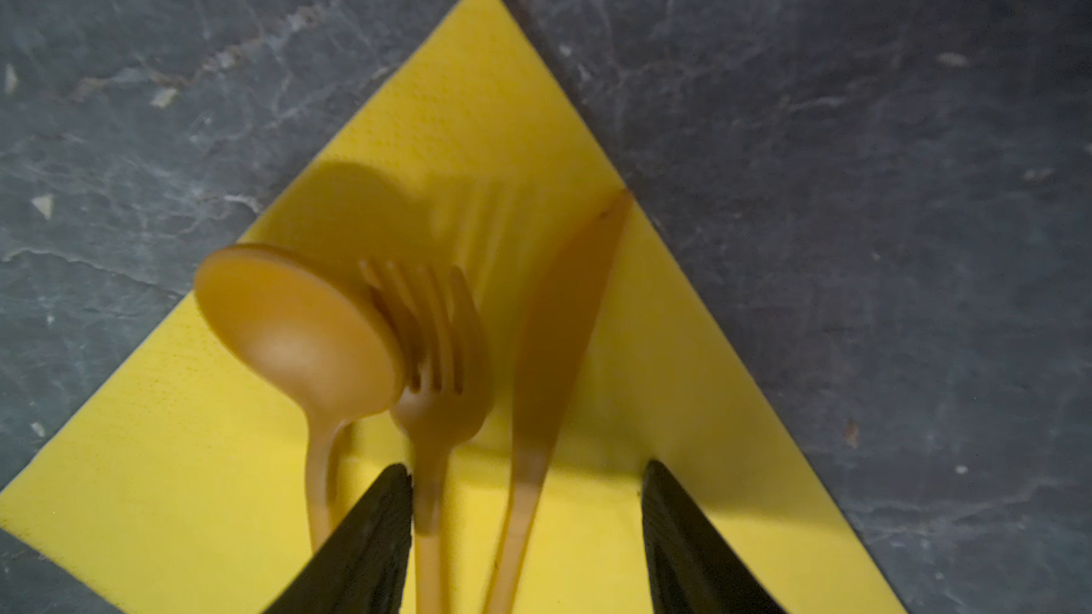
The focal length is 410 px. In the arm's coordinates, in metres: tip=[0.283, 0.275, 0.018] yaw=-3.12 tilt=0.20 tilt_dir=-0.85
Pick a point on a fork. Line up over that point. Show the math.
Fork: pixel (440, 410)
Going straight down, the gripper lands at: (523, 482)
Error right in the image ≈ -0.018 m
Error up in the image ≈ 0.022 m
Image right, in the arm's axes = (cos(yaw), sin(yaw)) = (cos(-3.12), sin(-3.12)) = (-1.000, -0.022)
Image up, in the arm's axes = (-sin(yaw), cos(yaw)) = (0.022, -1.000)
Move = error right · image right + error up · image up = -0.018 · (-1.000, -0.022) + 0.022 · (0.022, -1.000) = (0.018, -0.022) m
New position = tip + move = (0.283, 0.275) + (0.018, -0.022) = (0.301, 0.253) m
Distance to move = √(0.018² + (-0.022)²) = 0.028 m
Lined up already (within 0.02 m)? 0.028 ≥ 0.02, so no
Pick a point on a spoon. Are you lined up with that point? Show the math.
Spoon: pixel (310, 334)
Going straight down, the gripper lands at: (523, 482)
Error right in the image ≈ -0.039 m
Error up in the image ≈ 0.041 m
Image right, in the arm's axes = (cos(yaw), sin(yaw)) = (cos(-3.12), sin(-3.12)) = (-1.000, -0.022)
Image up, in the arm's axes = (-sin(yaw), cos(yaw)) = (0.022, -1.000)
Move = error right · image right + error up · image up = -0.039 · (-1.000, -0.022) + 0.041 · (0.022, -1.000) = (0.040, -0.040) m
New position = tip + move = (0.283, 0.275) + (0.040, -0.040) = (0.323, 0.235) m
Distance to move = √(0.040² + (-0.040)²) = 0.057 m
Lined up (within 0.02 m)? 0.057 ≥ 0.02, so no
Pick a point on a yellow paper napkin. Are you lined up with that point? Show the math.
Yellow paper napkin: pixel (465, 171)
Going straight down, the gripper lands at: (523, 482)
Error right in the image ≈ -0.011 m
Error up in the image ≈ 0.068 m
Image right, in the arm's axes = (cos(yaw), sin(yaw)) = (cos(-3.12), sin(-3.12)) = (-1.000, -0.022)
Image up, in the arm's axes = (-sin(yaw), cos(yaw)) = (0.022, -1.000)
Move = error right · image right + error up · image up = -0.011 · (-1.000, -0.022) + 0.068 · (0.022, -1.000) = (0.012, -0.068) m
New position = tip + move = (0.283, 0.275) + (0.012, -0.068) = (0.295, 0.207) m
Distance to move = √(0.012² + (-0.068)²) = 0.069 m
Lined up (within 0.02 m)? 0.069 ≥ 0.02, so no
